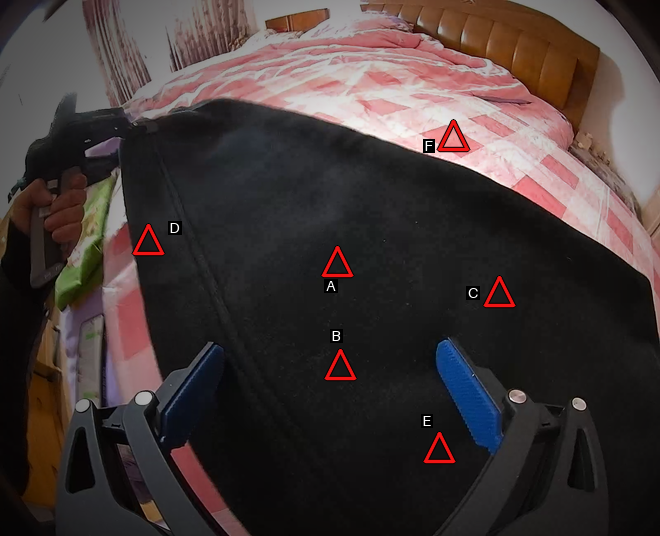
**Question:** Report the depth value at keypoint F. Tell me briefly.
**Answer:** Somewhere near 243mm.

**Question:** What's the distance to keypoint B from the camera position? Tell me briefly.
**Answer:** The depth is 117mm.

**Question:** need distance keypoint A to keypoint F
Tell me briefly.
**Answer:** Around 233mm, point to point.

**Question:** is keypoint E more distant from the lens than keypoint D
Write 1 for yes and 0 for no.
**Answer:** 0

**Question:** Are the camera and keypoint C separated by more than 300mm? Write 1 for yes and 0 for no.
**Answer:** 0

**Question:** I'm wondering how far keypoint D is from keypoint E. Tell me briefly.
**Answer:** They're about 240mm apart.

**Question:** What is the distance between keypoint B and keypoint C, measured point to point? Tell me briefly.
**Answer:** That's roughly 100mm.

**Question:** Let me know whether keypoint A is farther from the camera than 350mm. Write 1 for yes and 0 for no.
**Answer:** 0

